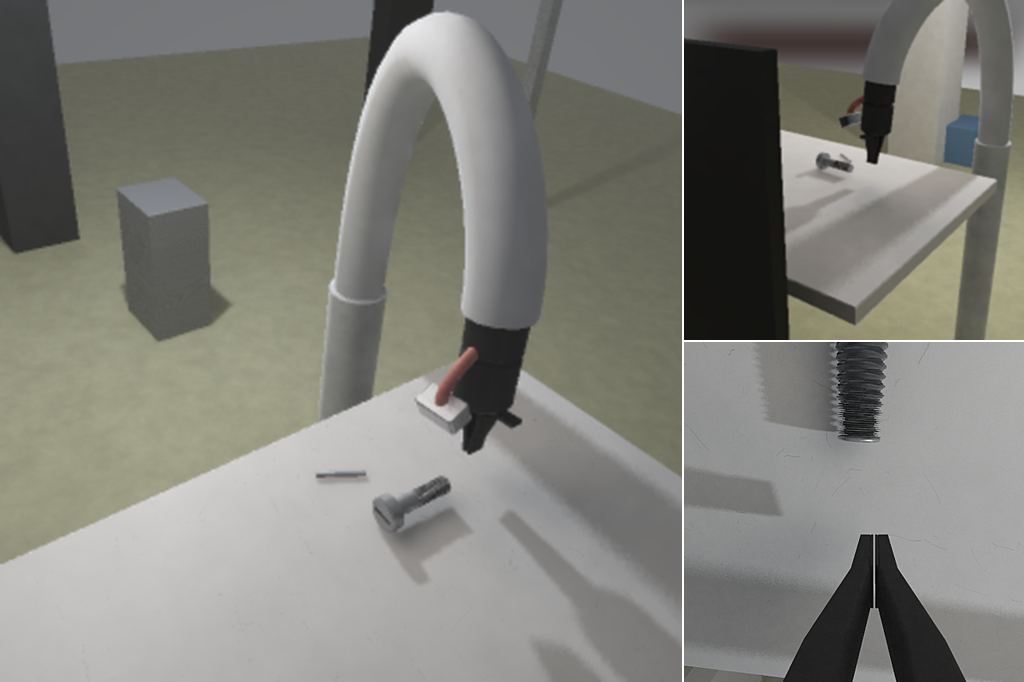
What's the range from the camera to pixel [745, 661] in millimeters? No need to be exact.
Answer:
225
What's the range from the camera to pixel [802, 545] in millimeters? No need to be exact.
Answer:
140
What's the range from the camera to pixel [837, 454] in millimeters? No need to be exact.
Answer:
108
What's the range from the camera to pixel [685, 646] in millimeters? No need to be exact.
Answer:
230
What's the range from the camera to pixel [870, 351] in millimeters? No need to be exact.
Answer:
64
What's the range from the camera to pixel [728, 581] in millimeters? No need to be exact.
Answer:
171
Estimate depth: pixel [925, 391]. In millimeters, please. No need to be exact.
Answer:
88
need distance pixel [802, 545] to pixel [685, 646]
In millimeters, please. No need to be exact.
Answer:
218
